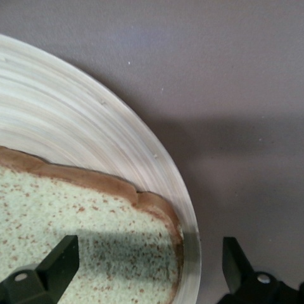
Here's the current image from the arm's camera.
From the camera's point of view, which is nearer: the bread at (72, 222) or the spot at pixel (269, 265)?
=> bread at (72, 222)
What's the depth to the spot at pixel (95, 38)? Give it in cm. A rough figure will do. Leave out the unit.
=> 17
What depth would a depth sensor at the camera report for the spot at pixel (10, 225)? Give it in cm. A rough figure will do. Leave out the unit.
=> 17
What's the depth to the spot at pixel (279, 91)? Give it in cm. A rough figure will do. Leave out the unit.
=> 17
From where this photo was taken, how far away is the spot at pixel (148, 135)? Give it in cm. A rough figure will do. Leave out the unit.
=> 14
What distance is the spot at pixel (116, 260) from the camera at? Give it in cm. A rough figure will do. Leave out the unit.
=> 16
